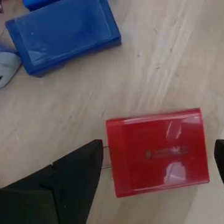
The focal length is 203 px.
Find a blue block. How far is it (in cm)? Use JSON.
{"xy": [64, 33], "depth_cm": 11.4}
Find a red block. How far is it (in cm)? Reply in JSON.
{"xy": [157, 152], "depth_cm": 10.8}
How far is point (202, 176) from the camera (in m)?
0.111
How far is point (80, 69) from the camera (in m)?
0.132
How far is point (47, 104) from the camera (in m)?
0.132
